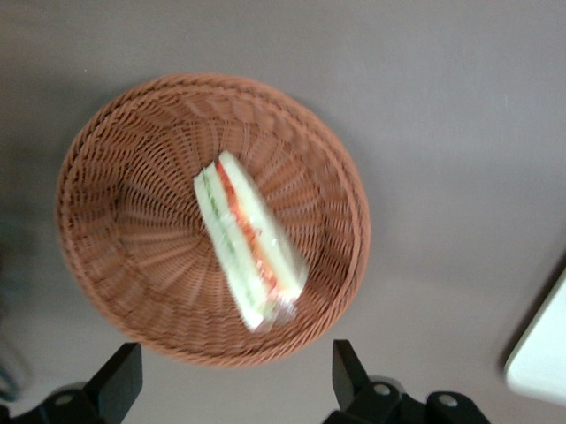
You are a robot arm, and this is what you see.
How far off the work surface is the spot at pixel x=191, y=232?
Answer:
roughly 20 millimetres
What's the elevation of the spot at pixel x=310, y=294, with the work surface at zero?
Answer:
roughly 31 millimetres
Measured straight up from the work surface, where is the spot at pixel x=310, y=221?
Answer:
roughly 16 millimetres
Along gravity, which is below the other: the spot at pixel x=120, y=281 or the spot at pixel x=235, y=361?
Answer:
the spot at pixel x=120, y=281
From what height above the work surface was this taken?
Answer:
roughly 346 millimetres
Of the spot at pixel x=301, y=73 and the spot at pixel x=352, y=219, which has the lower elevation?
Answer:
the spot at pixel x=301, y=73
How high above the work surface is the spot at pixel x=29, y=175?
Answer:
roughly 0 millimetres
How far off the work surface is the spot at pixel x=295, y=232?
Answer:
roughly 18 millimetres
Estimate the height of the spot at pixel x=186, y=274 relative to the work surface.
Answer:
roughly 16 millimetres
